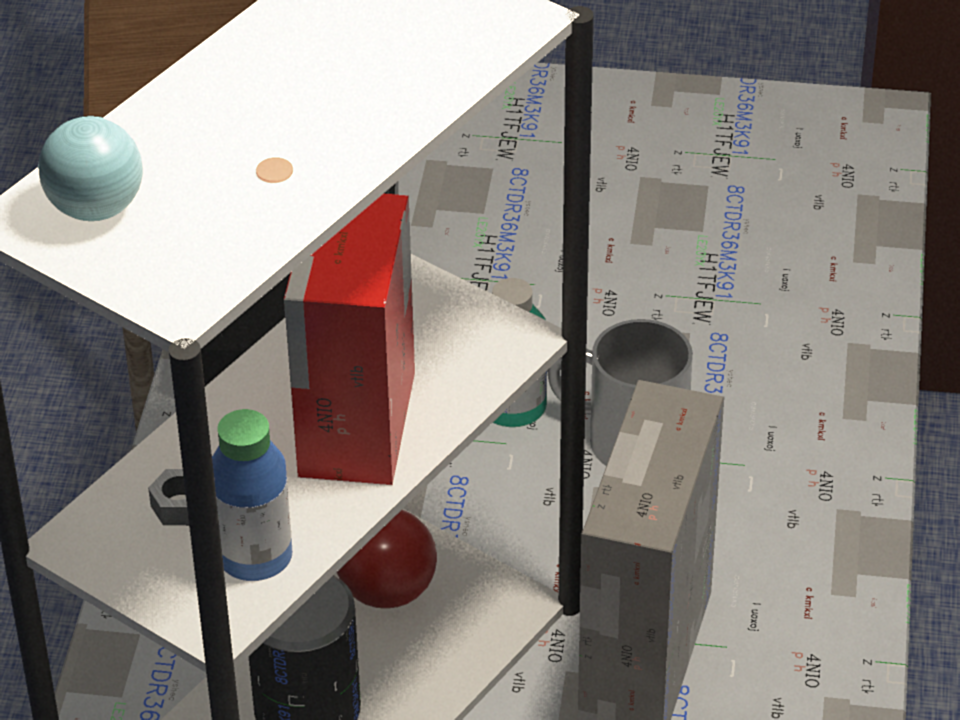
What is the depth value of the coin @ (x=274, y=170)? 1.61 m
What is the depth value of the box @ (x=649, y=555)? 1.86 m
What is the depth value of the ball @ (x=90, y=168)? 1.55 m
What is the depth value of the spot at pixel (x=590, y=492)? 2.17 m
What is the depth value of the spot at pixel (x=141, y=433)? 2.22 m
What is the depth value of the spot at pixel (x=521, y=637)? 2.05 m
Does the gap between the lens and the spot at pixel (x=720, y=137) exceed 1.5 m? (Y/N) Y
